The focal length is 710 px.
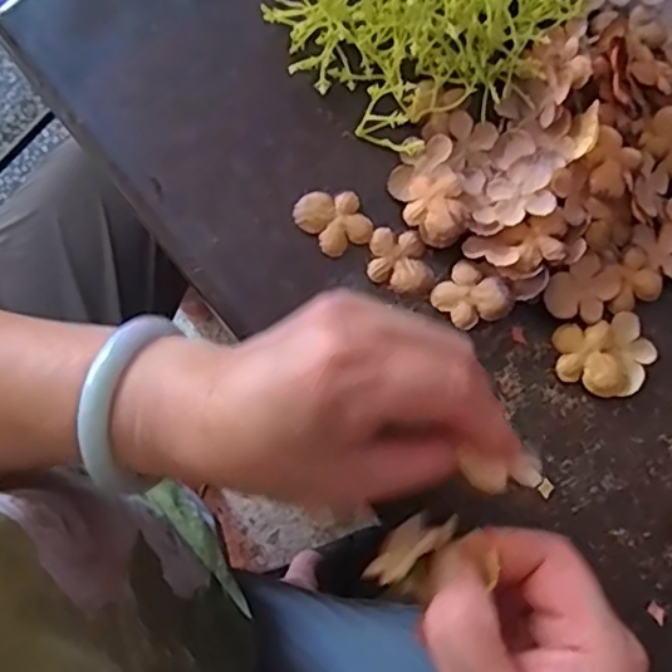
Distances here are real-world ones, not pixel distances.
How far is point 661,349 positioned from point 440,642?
0.191 metres

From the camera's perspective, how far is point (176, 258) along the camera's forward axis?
35.2cm

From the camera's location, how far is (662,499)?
329mm

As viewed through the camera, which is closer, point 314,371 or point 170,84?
point 314,371

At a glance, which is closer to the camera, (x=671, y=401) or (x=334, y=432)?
(x=334, y=432)

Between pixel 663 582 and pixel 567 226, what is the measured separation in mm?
169

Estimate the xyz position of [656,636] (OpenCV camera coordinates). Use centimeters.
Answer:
(14.3, 13.4, 31.5)

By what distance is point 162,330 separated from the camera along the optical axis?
0.292 metres

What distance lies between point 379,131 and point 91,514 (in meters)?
0.235

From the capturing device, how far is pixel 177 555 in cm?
40.0

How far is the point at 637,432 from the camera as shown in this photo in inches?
13.23

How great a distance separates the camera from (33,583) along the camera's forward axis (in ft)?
0.859

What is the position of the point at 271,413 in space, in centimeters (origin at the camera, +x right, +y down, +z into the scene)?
(-2.1, 2.6, 23.9)

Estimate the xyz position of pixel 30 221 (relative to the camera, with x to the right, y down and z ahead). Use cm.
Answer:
(-24.1, -9.0, 56.4)

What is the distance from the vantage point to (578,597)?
24.2 cm

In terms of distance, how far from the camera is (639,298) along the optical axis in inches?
13.69

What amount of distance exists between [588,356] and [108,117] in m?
0.266

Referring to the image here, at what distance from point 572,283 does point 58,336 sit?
234 mm

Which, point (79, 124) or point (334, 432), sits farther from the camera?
point (79, 124)

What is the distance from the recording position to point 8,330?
29.2cm

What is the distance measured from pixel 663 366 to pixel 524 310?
2.84 inches
